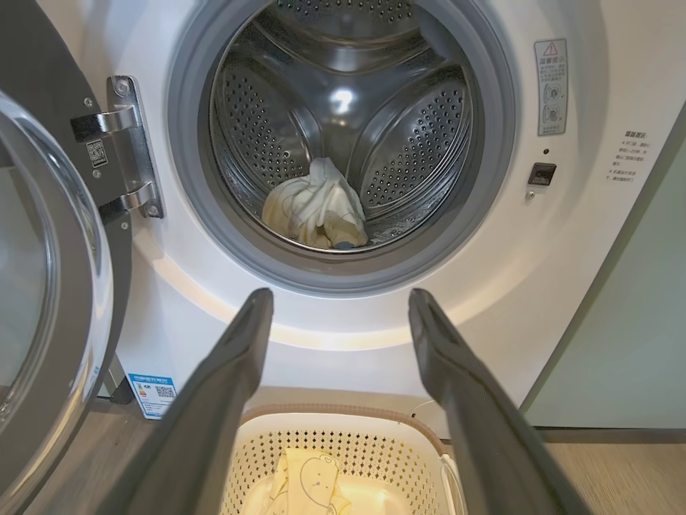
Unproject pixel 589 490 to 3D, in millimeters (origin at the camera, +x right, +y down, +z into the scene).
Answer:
(415, 393, 569)

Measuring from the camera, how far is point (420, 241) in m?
0.410

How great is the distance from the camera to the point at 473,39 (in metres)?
0.277

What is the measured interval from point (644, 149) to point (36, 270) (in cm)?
52.6

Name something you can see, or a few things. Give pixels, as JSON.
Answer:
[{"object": "steel drum", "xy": [344, 122]}]

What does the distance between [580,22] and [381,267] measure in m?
0.294

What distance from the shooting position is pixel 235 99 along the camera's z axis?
0.378 metres

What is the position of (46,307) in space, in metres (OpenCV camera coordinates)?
(-0.239, 0.041, 0.272)

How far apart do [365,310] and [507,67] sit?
1.005 ft

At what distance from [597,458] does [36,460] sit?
2.645 ft

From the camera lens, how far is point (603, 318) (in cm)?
42.4

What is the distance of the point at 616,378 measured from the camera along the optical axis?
0.490 m

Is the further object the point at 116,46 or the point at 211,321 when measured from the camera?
the point at 211,321

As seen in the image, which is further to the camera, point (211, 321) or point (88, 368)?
point (211, 321)

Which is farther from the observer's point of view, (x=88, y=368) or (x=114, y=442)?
(x=114, y=442)

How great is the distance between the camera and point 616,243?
36.4 centimetres

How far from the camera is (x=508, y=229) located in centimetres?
37.9

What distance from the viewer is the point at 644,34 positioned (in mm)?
255
